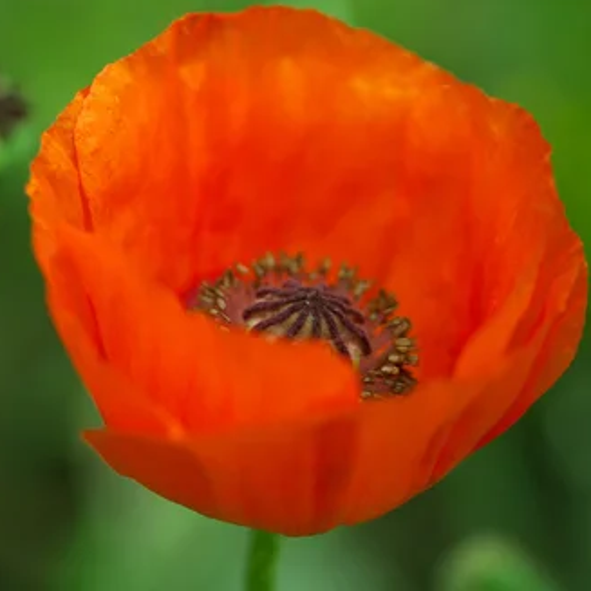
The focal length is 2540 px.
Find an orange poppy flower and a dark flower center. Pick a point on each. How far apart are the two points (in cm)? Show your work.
Orange poppy flower: at (272, 317), depth ≈ 35.7 cm
Dark flower center: at (318, 315), depth ≈ 35.6 cm
Gap in the image plane ≈ 0.6 cm
Depth gap = 35.7 − 35.6 = 0.1 cm
Distance = √(gap in the image plane² + depth gap²) = √(0.6² + 0.1²) = 0.6 cm
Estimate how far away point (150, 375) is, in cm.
32.6
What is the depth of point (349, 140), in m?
0.369
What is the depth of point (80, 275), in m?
0.324
